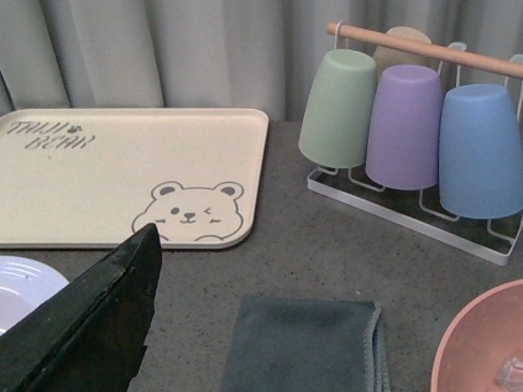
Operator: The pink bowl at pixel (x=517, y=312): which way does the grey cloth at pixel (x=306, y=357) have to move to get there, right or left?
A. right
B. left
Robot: A.
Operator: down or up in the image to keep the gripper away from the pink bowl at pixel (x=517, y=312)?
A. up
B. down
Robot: A.
